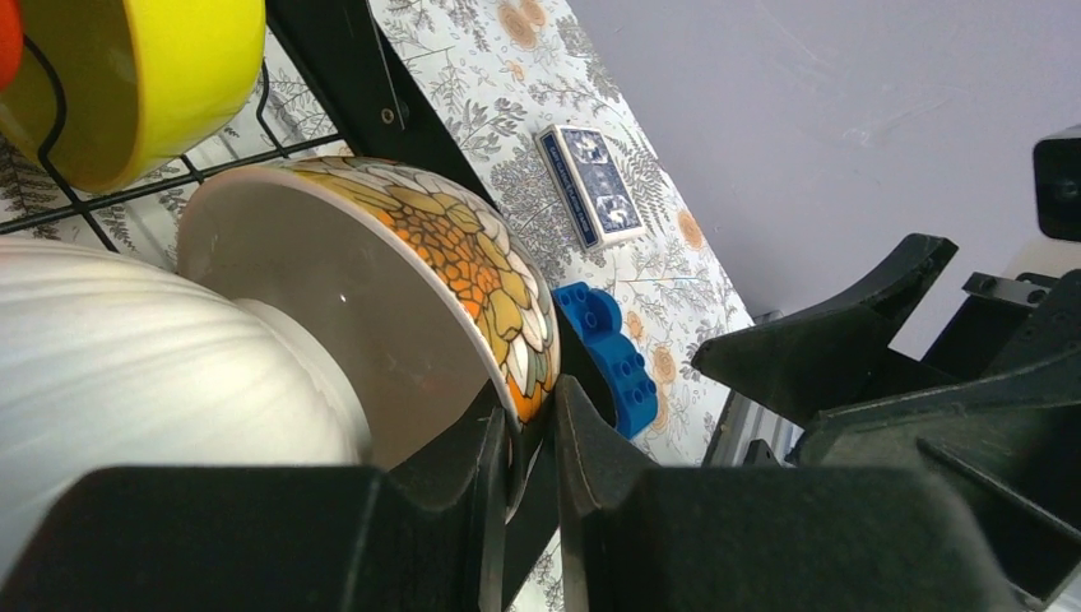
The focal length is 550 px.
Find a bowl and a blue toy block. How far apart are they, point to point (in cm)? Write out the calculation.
Bowl: pixel (355, 241), depth ≈ 14.1 cm
Blue toy block: pixel (587, 305), depth ≈ 32.4 cm
Difference across the image ≈ 7.6 cm
Depth difference = 32.4 − 14.1 = 18.3 cm
Distance = √(difference across the image² + depth difference²) = √(7.6² + 18.3²) = 19.8 cm
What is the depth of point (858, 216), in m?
0.54
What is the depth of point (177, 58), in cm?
12.2
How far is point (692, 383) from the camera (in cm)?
42.5
